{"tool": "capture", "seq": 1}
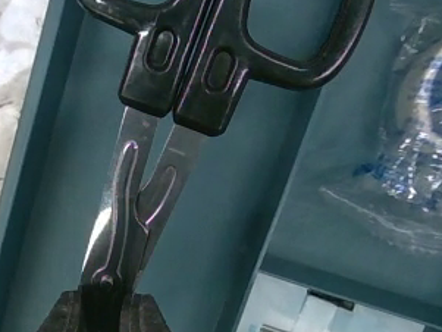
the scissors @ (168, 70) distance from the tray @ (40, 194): 8.4 cm.
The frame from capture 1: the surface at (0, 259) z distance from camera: 16.6 cm.
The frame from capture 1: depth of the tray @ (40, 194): 18.8 cm.
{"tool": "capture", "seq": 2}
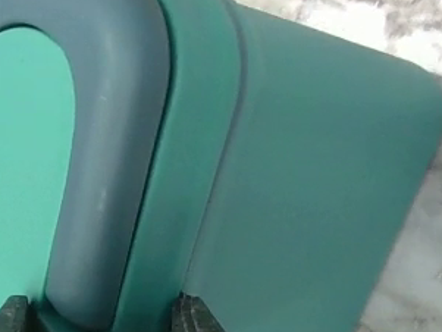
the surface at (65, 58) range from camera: 12.8 cm.
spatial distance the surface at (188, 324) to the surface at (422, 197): 14.6 cm.
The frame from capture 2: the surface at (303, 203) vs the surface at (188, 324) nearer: The surface at (188, 324).
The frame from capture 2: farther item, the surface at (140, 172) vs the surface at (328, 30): The surface at (328, 30).
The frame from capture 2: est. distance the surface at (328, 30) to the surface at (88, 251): 17.5 cm.
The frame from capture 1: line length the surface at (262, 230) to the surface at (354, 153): 4.0 cm.
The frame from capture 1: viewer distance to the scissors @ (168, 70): 12.6 cm.
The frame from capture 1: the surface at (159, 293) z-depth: 19.4 cm.
